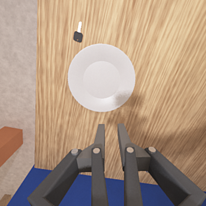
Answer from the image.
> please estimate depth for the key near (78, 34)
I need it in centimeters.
Roughly 33.4 centimeters.
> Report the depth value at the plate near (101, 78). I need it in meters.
The camera is 0.381 meters from the plate near (101, 78).
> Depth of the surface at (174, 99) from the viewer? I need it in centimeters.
About 41.6 centimeters from the camera.
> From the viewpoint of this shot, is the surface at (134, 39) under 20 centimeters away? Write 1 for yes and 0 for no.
0
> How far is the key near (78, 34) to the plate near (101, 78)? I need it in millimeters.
About 151 millimeters, straight-line.
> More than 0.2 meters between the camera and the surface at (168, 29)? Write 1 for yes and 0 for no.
1
